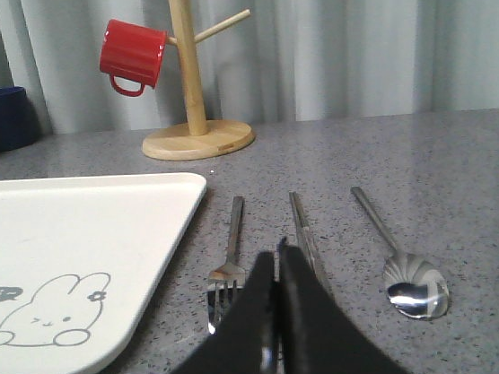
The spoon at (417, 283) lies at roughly 27.7 cm from the camera.
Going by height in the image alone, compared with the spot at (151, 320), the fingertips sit higher.
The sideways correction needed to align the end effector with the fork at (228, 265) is 3.3 cm to the left.
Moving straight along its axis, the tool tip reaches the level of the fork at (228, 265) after 14.9 cm.
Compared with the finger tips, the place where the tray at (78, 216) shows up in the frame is higher.
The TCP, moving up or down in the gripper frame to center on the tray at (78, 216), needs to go 11.9 cm down.
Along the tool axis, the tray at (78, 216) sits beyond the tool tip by 26.2 cm.
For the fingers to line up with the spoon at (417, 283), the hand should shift 8.7 cm to the right.
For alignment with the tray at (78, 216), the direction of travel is left.
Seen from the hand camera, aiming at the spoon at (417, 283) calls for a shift down.
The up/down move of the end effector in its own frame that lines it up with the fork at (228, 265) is 9.5 cm down.
